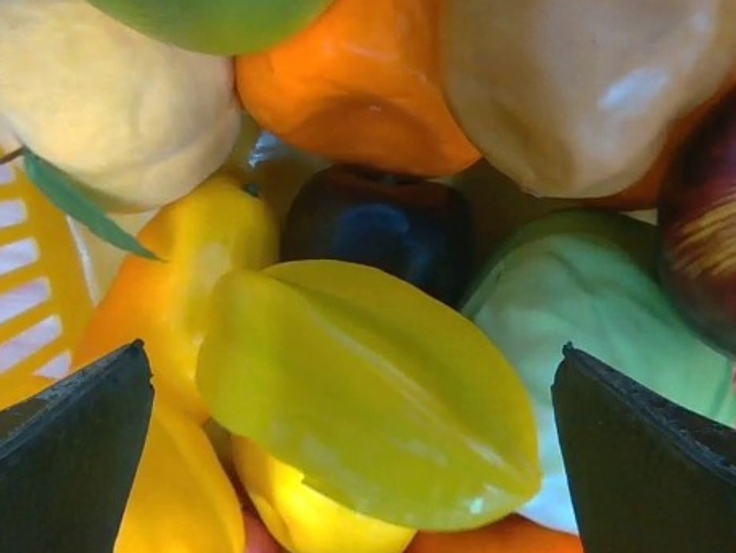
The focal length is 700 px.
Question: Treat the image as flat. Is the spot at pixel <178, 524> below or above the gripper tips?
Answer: below

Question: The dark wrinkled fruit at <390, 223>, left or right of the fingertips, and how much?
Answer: right 0.011 metres

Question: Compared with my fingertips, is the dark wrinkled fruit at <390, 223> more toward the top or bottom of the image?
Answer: top

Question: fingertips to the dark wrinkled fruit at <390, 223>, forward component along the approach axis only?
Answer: about 0.063 metres

